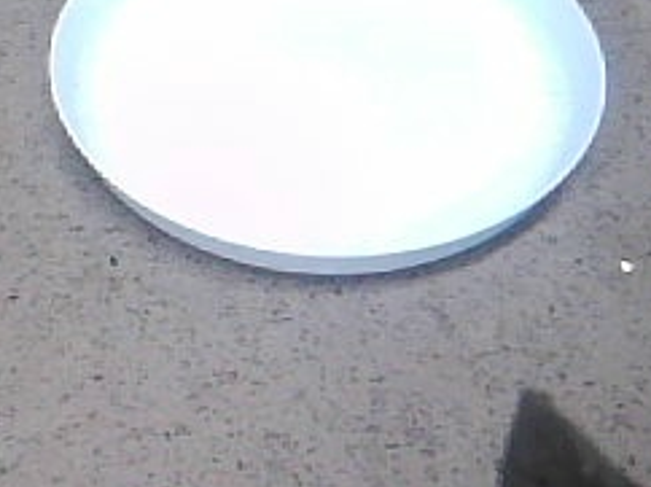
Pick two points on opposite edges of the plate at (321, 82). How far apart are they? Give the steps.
Actual span ≈ 17.8 cm
Opposite edges: (52, 83), (603, 83)
Span in the image = 603 - 52 = 551 px
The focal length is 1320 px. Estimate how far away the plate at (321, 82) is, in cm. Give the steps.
Distance = focal length × actual span / span in the image = 1320 × 17.8 / 551 = 42.6 cm
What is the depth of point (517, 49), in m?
0.454
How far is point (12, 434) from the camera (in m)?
0.360
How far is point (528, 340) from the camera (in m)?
0.374
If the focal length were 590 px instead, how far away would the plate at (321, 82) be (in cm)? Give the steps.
Distance = focal length × actual span / span in the image = 590 × 17.8 / 551 = 19.1 cm
